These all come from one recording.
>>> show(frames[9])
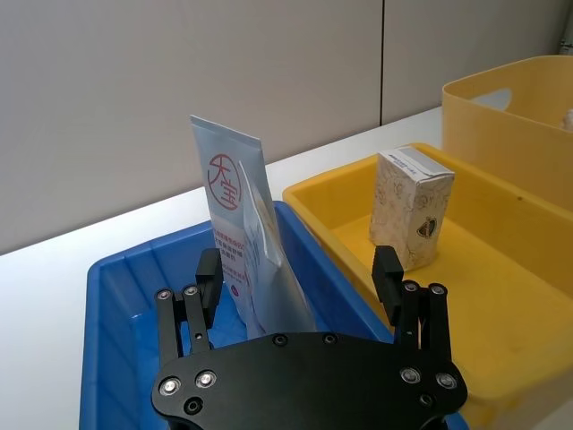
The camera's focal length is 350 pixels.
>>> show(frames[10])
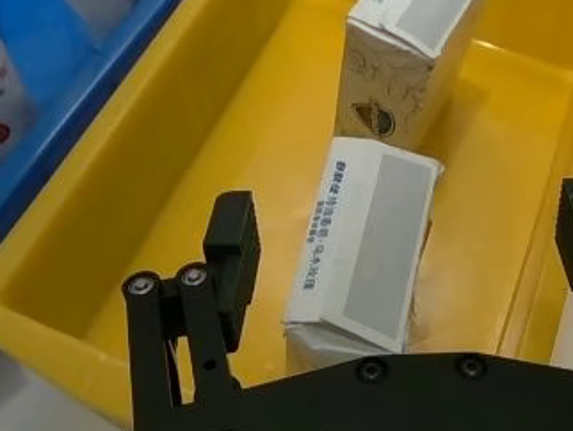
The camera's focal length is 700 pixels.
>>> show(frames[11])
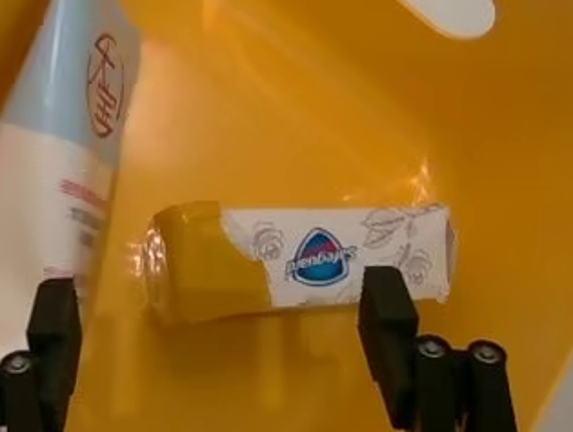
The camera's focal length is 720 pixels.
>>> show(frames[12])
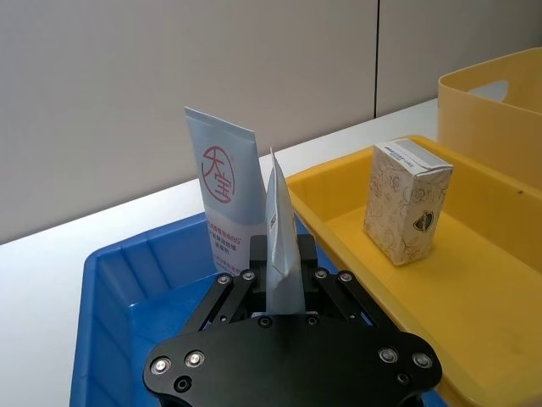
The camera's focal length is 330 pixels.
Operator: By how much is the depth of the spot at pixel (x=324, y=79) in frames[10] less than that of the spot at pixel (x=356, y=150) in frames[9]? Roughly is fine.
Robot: 21 centimetres.
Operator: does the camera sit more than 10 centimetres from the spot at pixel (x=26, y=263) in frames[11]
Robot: Yes.
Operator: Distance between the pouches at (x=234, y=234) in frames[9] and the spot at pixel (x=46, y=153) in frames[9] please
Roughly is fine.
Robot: Approximately 31 centimetres.
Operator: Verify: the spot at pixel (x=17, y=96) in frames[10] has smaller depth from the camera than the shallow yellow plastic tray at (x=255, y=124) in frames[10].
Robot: Yes.
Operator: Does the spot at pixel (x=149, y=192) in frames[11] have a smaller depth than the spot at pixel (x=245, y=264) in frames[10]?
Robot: No.
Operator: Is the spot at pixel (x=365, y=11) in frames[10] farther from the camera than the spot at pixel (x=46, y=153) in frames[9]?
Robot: No.
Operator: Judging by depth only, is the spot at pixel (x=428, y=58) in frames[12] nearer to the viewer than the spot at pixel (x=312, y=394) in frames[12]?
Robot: No.
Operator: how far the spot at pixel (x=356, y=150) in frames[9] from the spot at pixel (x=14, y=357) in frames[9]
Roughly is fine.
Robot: Approximately 49 centimetres.
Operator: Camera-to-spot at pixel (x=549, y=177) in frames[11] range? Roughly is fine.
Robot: Approximately 27 centimetres.
